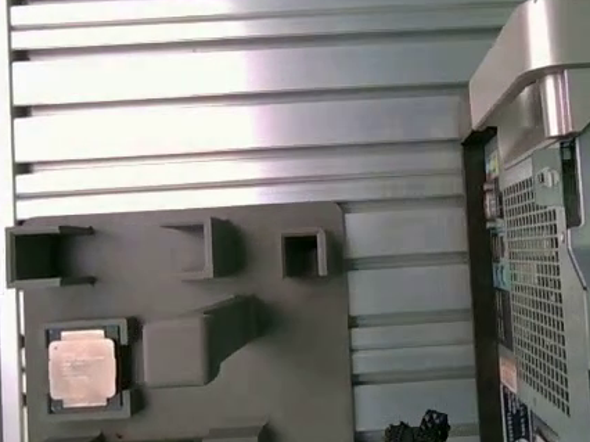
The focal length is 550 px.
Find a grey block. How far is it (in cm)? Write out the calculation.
Position in the image: (189, 349)
Edges: (191, 315), (210, 380)
Size in the image = sqrt((210 - 191)^2 + (380 - 315)^2) = 68 px
Actual size ≈ 2.9 cm
Distance = focal length * actual size / size in the image = 550 * 2.9 / 68 = 23.5 cm
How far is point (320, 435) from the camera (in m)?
0.371
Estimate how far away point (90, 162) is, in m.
0.383
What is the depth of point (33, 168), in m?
0.383
